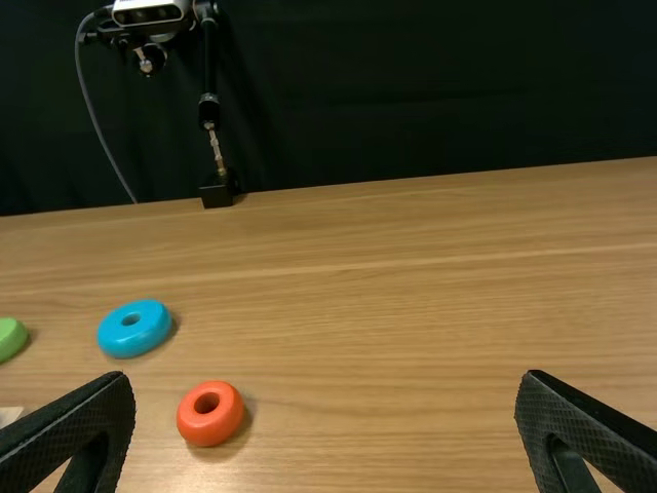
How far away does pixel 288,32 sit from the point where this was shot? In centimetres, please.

63 cm

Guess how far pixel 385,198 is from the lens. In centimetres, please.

56 cm

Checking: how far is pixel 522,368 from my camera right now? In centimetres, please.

28 cm

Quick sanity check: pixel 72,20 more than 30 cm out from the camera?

yes

